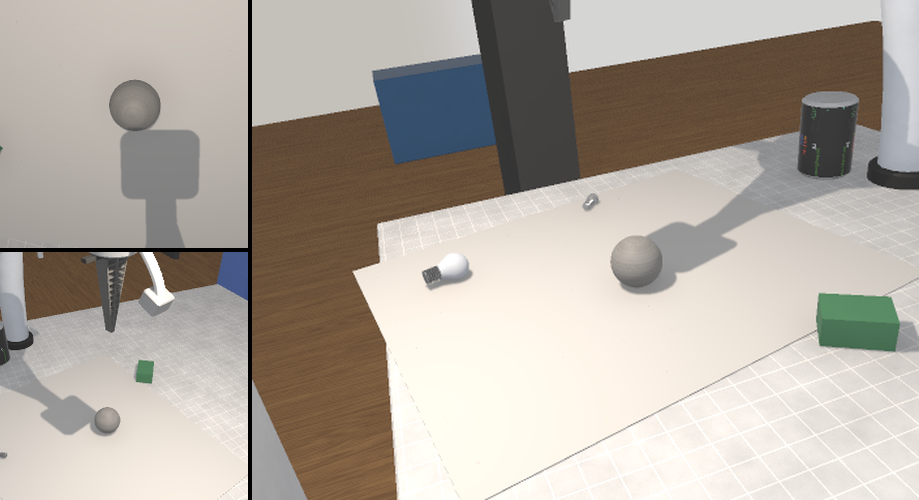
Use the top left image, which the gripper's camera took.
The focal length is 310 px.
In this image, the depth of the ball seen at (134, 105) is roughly 12.1 inches.
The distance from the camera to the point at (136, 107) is 12.1 inches.
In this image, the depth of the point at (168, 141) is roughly 14.9 inches.
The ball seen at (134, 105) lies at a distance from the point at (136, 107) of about 0.1 inches.
